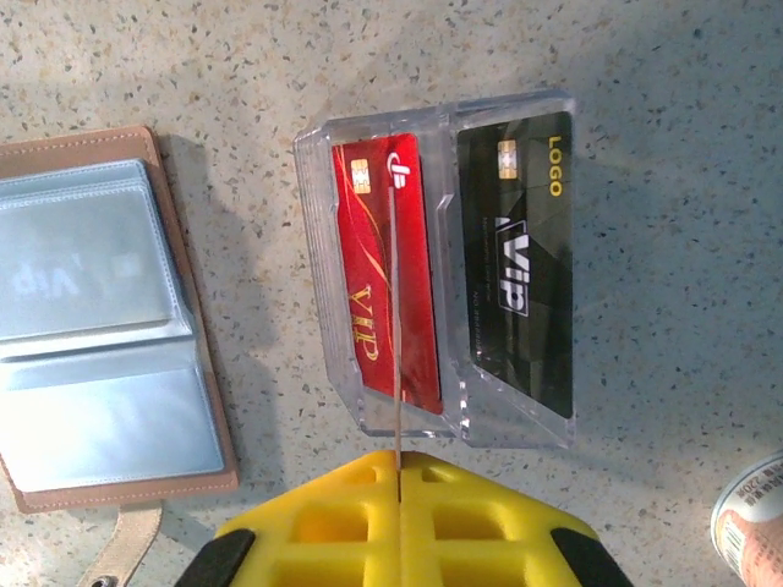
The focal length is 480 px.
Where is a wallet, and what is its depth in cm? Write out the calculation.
Location: (113, 418)
Edge pixels: (79, 136), (123, 503)
Size in pixels = √((123 - 79)² + (503 - 136)²) = 370 px
Actual size ≈ 15.9 cm
Distance = focal length · actual size / size in pixels = 480 · 15.9 / 370 = 20.6 cm
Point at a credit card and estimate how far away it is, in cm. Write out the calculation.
Location: (515, 164)
Edge pixels: (514, 121), (516, 388)
Size in pixels = √((516 - 514)² + (388 - 121)²) = 267 px
Actual size ≈ 8.2 cm
Distance = focal length · actual size / size in pixels = 480 · 8.2 / 267 = 14.7 cm
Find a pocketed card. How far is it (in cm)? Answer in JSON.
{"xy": [376, 168], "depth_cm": 14.9}
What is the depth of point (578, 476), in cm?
22.2
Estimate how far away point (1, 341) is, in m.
0.19
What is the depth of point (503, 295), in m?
0.15
